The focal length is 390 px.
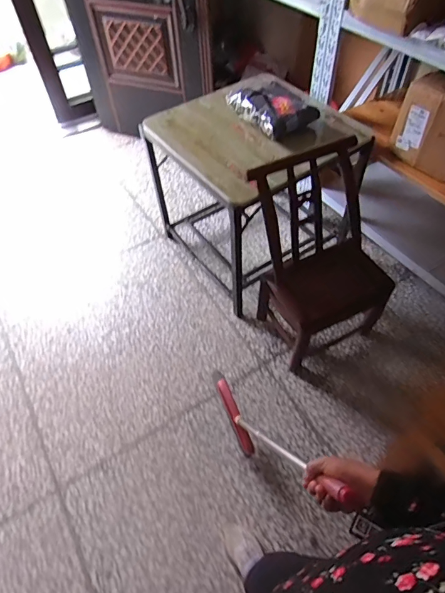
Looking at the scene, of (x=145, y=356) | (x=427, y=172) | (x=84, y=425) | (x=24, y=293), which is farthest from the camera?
(x=24, y=293)

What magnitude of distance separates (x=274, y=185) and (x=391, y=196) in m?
0.614

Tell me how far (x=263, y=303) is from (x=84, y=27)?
1717mm

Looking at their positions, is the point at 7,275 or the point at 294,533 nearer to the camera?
the point at 294,533

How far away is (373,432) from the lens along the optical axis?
1.358 meters

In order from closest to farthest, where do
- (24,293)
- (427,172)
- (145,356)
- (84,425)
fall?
(427,172)
(84,425)
(145,356)
(24,293)

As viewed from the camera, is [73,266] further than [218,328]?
Yes

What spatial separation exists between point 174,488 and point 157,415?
260mm

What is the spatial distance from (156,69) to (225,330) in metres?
1.442

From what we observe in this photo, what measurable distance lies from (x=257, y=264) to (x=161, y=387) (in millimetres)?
724

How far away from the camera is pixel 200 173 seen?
1293mm

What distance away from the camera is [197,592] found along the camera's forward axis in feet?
3.682

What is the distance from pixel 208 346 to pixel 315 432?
0.523 m

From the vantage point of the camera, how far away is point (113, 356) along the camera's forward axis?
62.64 inches

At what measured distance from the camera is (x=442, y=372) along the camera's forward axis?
4.770ft

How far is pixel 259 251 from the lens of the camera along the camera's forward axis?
1.865 m

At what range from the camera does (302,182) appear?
129.1cm

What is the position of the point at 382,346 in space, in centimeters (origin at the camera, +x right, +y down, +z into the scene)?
(62.6, 19.6, 153.4)

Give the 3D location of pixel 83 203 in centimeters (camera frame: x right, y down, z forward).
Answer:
(-78.2, -52.4, 220.2)

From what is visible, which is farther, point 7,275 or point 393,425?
point 7,275

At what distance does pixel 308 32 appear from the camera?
6.183 ft

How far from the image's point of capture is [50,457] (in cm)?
136.6

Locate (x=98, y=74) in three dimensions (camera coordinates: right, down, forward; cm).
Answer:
(-70.7, -125.9, 222.0)
